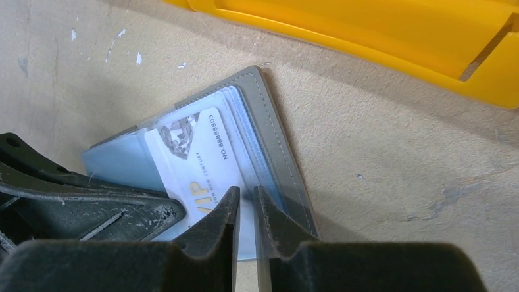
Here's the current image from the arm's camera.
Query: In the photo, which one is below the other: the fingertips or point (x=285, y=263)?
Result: point (x=285, y=263)
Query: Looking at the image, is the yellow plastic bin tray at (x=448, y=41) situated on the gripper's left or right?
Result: right
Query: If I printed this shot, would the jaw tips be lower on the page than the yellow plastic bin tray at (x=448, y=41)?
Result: yes
